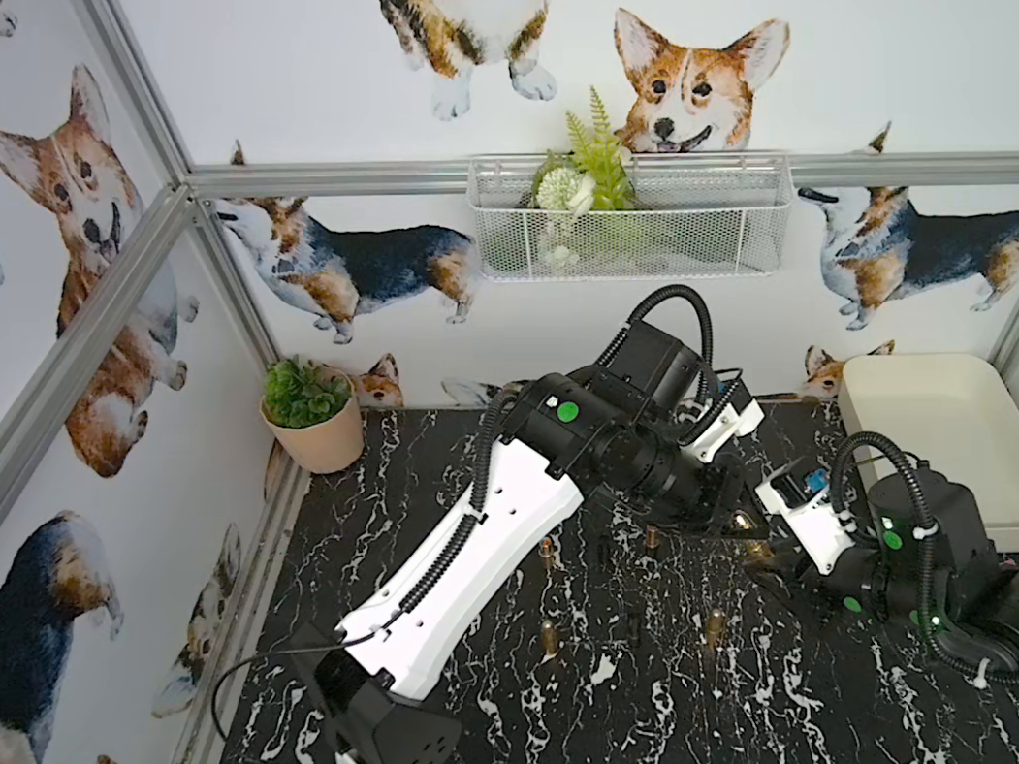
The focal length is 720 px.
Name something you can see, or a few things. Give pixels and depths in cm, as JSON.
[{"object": "artificial fern with white flower", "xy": [590, 174], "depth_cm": 83.1}, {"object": "small potted green plant", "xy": [313, 410], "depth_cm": 105.2}]
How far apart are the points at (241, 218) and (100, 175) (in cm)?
20.7
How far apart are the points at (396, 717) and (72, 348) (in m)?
0.56
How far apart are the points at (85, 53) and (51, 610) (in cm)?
60.0
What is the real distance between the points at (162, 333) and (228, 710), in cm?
48.2
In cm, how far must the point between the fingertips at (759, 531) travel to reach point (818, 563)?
8.8
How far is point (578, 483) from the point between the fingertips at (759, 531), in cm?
24.2
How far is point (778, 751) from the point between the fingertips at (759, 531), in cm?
34.4
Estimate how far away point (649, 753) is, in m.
0.87
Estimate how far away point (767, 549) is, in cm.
68.2
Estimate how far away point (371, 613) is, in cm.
47.3
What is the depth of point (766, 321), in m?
1.15
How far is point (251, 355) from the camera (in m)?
1.13
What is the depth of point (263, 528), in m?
1.14
